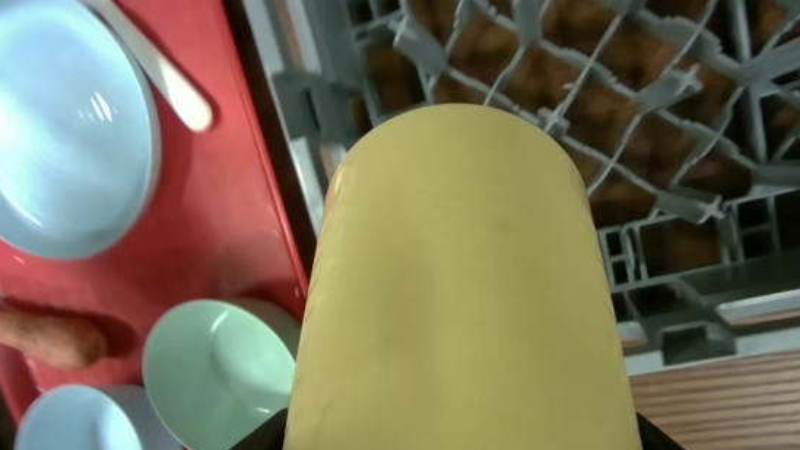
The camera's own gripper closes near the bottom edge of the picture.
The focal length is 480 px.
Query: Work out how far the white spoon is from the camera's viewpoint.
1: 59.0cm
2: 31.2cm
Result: 2: 31.2cm
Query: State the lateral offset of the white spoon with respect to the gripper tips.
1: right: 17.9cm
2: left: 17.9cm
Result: 2: left: 17.9cm
